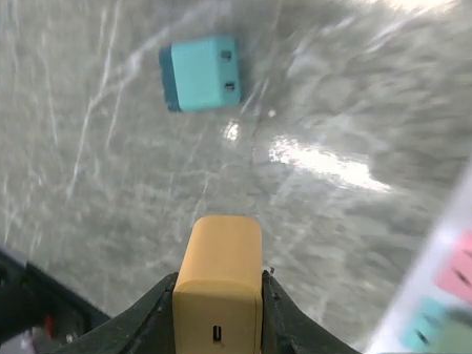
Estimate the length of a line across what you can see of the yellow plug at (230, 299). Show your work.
Actual size ≈ 2.6 cm
Edges: (173, 299), (262, 299)
Size in pixels = 262 − 173 = 89 px
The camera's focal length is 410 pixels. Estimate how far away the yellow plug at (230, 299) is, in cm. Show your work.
Depth = focal length × actual size / size in pixels = 410 × 2.6 / 89 = 12.0 cm
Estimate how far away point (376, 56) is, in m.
0.216
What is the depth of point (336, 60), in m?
0.228
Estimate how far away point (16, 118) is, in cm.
41.9
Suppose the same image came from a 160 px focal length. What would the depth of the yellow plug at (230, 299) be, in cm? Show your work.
Depth = focal length × actual size / size in pixels = 160 × 2.6 / 89 = 4.7 cm
